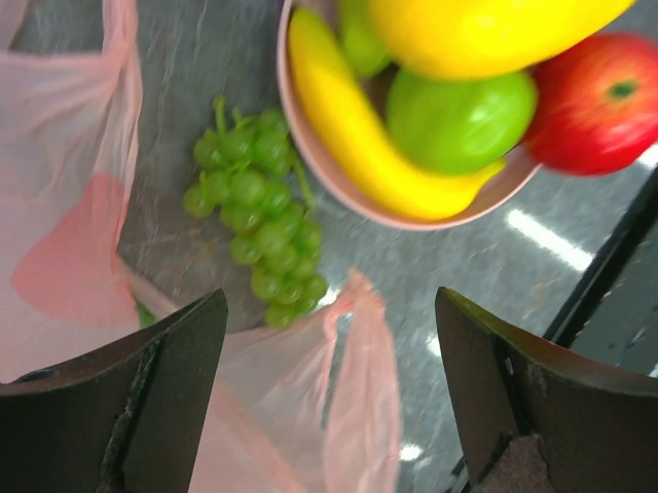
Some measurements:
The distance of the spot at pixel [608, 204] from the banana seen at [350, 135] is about 10.0 in.
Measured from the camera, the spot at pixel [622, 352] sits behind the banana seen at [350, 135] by 6.6 in.
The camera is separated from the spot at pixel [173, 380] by 3.9 in.
